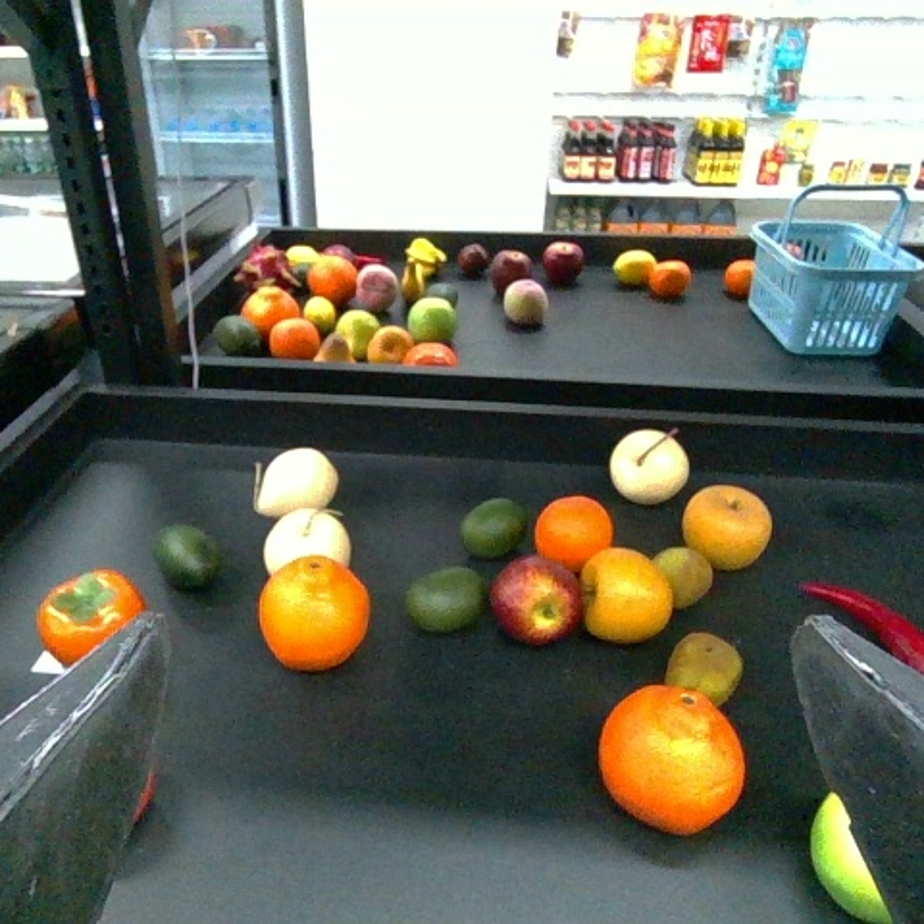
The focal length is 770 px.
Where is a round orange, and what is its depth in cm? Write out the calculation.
Location: (674, 757)
Endpoints: (622, 809), (720, 711)
Size in pixels = sqrt((720 - 622)^2 + (809 - 711)^2) = 139 px
Physical size ≈ 9.6 cm
Distance from the camera = focal length * physical size / size in pixels = 770 * 9.6 / 139 = 53.2 cm
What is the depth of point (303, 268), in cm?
158.3
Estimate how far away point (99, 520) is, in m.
0.88
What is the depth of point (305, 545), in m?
0.73
